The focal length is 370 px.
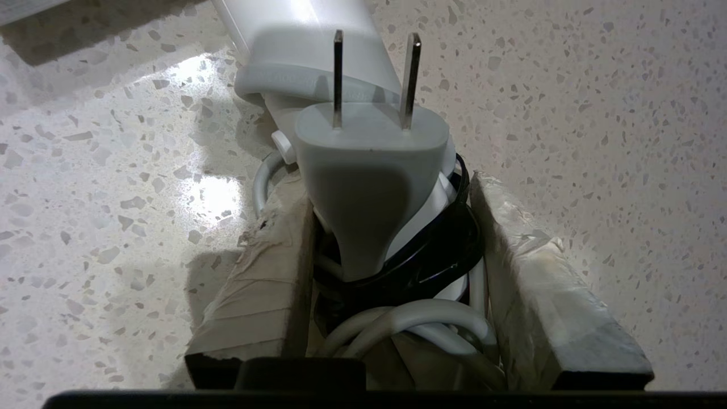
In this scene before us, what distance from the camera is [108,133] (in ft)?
0.48

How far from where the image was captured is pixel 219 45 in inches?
6.43
